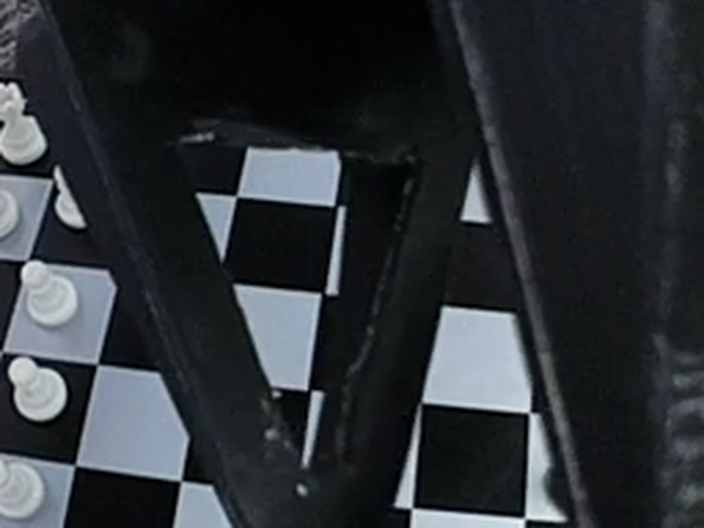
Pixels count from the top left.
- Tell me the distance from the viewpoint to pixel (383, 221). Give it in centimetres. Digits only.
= 13.2
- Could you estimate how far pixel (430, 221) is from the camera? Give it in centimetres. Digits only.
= 13.0
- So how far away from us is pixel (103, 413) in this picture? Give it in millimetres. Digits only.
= 266
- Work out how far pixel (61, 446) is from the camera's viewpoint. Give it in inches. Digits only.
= 10.3
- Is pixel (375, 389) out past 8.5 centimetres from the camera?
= yep
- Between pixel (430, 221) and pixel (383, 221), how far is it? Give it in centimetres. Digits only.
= 0.7
